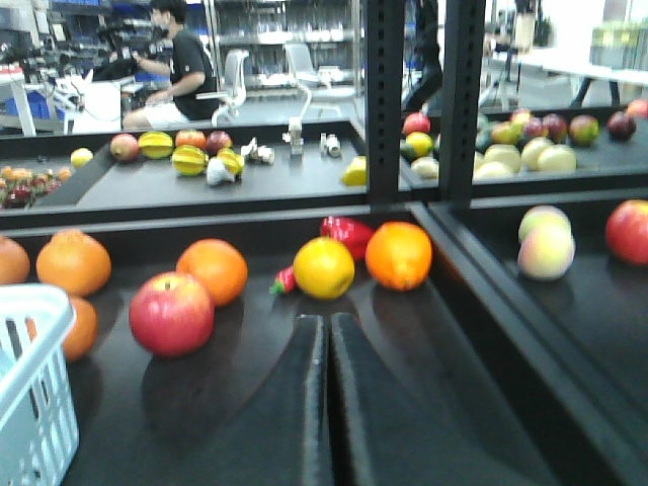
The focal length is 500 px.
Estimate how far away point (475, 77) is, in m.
0.795
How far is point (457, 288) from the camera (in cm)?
64.0
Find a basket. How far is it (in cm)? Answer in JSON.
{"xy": [38, 430], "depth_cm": 39.5}
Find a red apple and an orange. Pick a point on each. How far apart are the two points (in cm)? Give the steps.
Red apple: pixel (172, 308), depth ≈ 56.2 cm
Orange: pixel (399, 248), depth ≈ 69.3 cm
Difference in the image plane ≈ 28.0 cm
Depth difference = 69.3 − 56.2 = 13.1 cm
Distance = √(difference in the image plane² + depth difference²) = √(28.0² + 13.1²) = 30.9 cm
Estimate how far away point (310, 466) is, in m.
0.063
